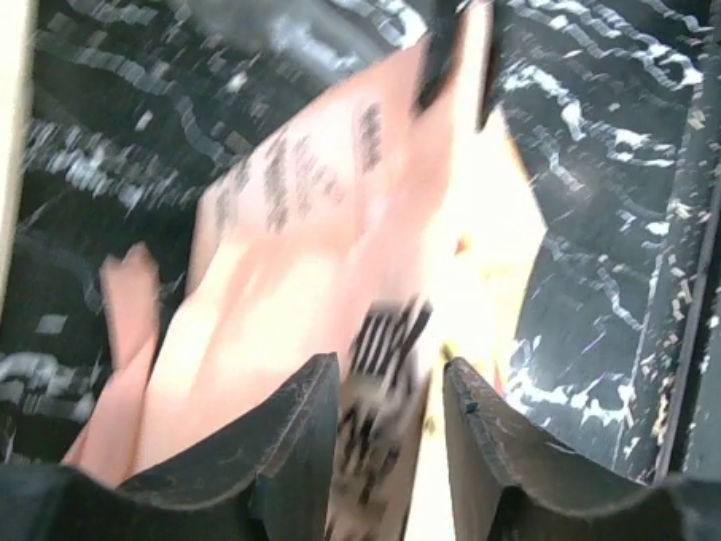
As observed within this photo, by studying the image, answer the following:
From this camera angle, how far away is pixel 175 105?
1.005ft

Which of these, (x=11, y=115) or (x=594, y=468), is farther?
(x=11, y=115)

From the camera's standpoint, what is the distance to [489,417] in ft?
0.338

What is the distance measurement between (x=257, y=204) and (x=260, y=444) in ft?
0.439

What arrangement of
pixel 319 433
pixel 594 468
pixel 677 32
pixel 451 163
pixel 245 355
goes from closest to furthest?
pixel 594 468, pixel 319 433, pixel 451 163, pixel 245 355, pixel 677 32

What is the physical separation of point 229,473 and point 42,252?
0.241m

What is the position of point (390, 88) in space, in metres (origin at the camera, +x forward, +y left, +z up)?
(0.200, -0.010, 0.058)

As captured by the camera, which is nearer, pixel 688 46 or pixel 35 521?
pixel 35 521

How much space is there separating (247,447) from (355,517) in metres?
0.061

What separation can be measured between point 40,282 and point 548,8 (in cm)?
31.1

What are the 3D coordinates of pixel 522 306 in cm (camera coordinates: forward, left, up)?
(33.2, -8.8, -1.9)

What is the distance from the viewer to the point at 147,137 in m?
0.301

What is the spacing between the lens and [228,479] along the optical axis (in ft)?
0.252

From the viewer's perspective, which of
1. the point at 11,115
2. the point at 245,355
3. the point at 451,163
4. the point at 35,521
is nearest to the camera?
the point at 35,521

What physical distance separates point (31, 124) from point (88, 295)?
0.082 meters

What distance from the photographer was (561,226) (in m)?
0.345

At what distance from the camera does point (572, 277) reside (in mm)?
341

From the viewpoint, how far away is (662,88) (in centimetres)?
37.7

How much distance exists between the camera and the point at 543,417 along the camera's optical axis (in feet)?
1.063

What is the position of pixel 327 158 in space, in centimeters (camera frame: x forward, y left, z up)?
(20.6, 1.1, 3.7)

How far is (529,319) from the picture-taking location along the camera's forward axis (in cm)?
33.1

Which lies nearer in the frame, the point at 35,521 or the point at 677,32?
the point at 35,521

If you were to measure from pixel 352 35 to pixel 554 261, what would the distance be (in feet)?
0.537
